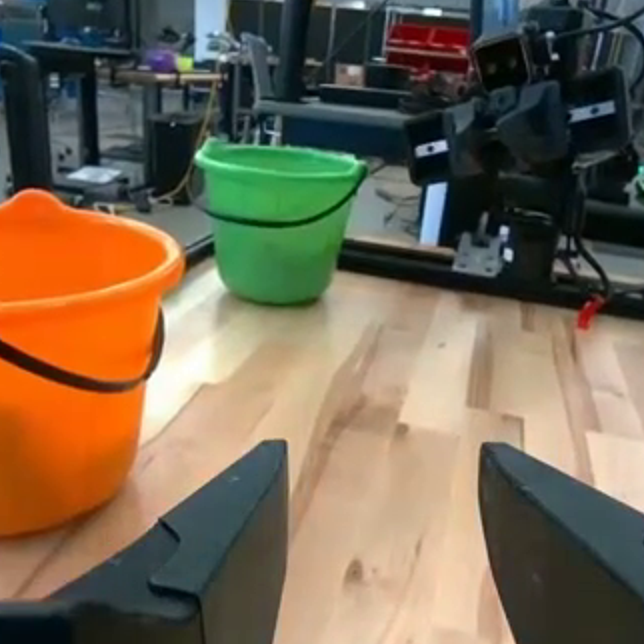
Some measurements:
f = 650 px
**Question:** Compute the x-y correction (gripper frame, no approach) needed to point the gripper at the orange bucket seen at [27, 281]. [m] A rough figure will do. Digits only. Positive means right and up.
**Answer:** [-0.19, -0.03]

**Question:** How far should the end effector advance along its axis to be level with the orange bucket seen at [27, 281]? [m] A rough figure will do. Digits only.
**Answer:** 0.27

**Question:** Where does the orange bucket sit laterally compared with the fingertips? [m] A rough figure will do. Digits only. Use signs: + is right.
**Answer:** -0.19

